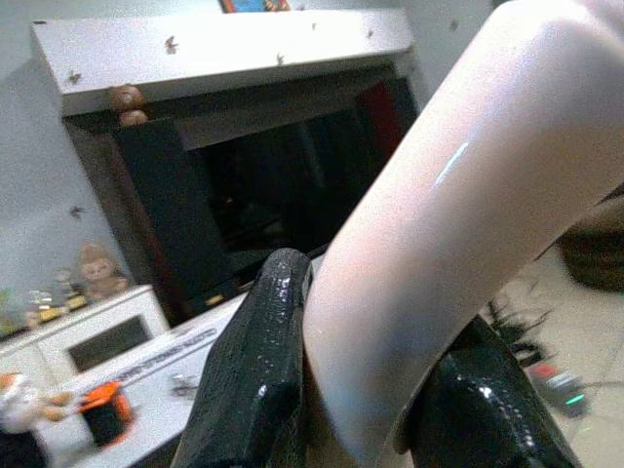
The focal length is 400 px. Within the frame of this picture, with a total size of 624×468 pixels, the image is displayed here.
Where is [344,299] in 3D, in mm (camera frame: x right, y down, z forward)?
(5, 11, 62)

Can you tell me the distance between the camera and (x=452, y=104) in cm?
6.0

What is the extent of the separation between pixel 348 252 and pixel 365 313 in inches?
0.40

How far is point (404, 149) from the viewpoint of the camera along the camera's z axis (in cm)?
6.3

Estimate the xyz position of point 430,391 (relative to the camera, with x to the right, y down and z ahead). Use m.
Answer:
(0.019, 0.025, 0.062)

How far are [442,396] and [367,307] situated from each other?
0.018 metres

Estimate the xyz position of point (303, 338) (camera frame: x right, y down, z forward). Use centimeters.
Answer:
(-0.1, 1.8, 6.6)

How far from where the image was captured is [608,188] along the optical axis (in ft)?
0.200

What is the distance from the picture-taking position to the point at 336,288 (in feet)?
0.209

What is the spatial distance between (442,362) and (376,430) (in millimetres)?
15

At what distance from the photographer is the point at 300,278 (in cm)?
7.7

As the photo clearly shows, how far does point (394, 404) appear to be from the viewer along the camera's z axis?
62mm

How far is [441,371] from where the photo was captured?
6.1cm

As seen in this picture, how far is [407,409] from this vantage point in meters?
0.064

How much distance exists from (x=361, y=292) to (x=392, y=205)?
14 mm

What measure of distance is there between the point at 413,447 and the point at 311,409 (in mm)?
19

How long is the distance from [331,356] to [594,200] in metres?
0.047

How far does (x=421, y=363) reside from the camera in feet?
0.198
